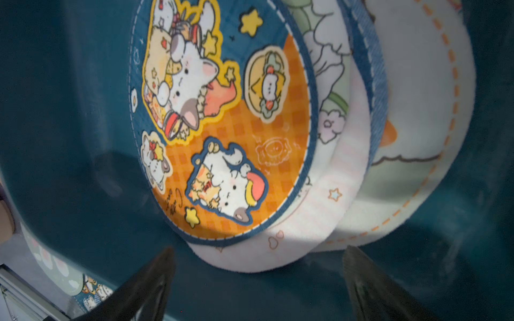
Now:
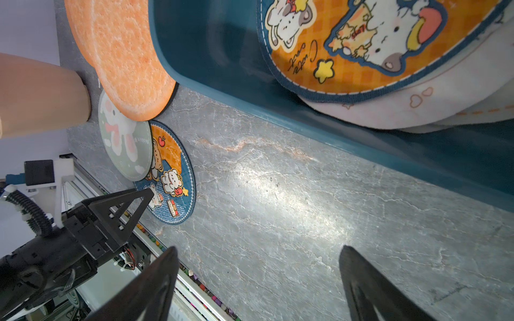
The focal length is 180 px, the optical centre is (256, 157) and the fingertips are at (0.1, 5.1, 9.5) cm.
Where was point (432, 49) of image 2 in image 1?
[267, 205]
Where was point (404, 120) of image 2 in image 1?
[268, 261]
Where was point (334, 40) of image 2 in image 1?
[191, 191]
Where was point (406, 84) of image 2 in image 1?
[259, 231]
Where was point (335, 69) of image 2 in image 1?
[199, 217]
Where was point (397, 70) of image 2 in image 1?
[247, 221]
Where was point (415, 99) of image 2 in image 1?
[272, 241]
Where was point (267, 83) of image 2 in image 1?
[157, 215]
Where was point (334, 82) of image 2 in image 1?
[202, 228]
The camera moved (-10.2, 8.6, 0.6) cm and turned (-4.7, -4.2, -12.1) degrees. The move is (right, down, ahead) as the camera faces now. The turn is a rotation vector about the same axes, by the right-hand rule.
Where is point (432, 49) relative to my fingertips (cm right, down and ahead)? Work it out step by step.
In image 1: (267, 205)
Lens distortion: small
Without the rotation = (267, 205) rotated by (4.7, 4.2, 12.1) degrees = (271, 192)
Shift in x = 271 - 432 = -161 px
Pixels from centre = 271 - 256 = 15 px
Depth = (focal length * move right - pixels from centre * move ahead) / shift = (180 * (-10.2) - 15 * 0.6) / (-161) = (-1836 - 9) / (-161) = -1845 / (-161) = 11.5 cm
Right of the camera ~ 11.3 cm
Down from the camera ~ -6.5 cm
Offset = (right, down, depth) - fingertips = (11.3, -6.5, 11.5) - (0.1, 5.1, 9.5) = (11.2, -11.6, 2.0) cm
Is that point where the fingertips would close? no
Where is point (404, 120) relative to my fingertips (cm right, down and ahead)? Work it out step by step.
In image 1: (268, 261)
Lens distortion: small
Without the rotation = (268, 261) rotated by (4.7, 4.2, 12.1) degrees = (261, 244)
Shift in x = 261 - 404 = -143 px
Pixels from centre = 261 - 256 = 5 px
Depth = (focal length * move right - pixels from centre * move ahead) / shift = (180 * (-10.2) - 5 * 0.6) / (-143) = (-1836 - 3) / (-143) = -1839 / (-143) = 12.9 cm
Right of the camera ~ 10.6 cm
Down from the camera ~ -2.5 cm
Offset = (right, down, depth) - fingertips = (10.6, -2.5, 12.9) - (0.1, 5.1, 9.5) = (10.5, -7.6, 3.4) cm
Is that point where the fingertips would close? no
